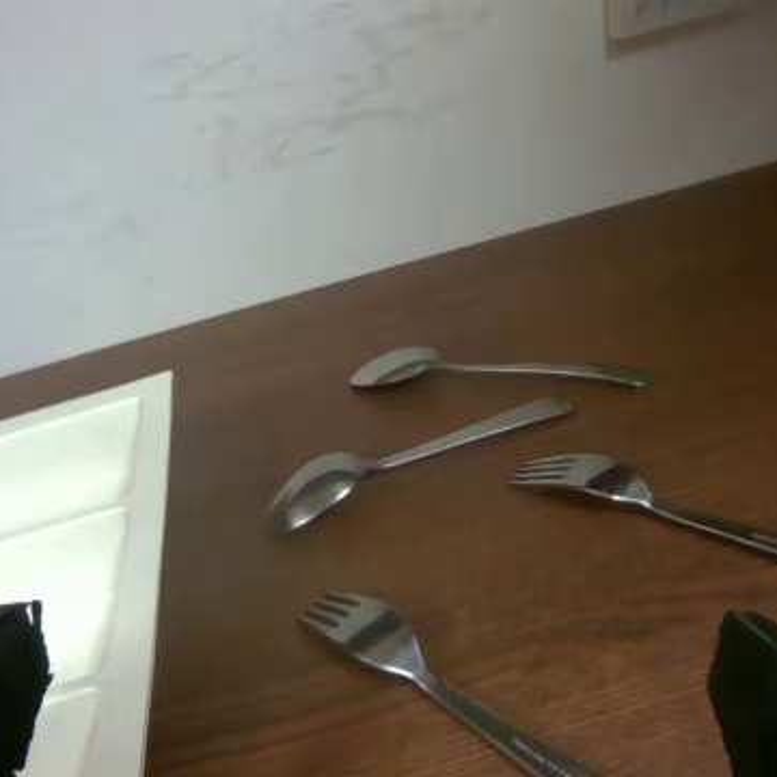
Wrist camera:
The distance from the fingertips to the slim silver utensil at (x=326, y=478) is 12.0 inches.
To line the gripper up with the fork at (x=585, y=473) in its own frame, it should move 4.2 inches right and 4.5 inches down.
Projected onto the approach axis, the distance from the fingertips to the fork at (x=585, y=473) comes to 9.1 inches.
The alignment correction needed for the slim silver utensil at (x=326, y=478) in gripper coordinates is 1.1 inches left and 5.6 inches down.
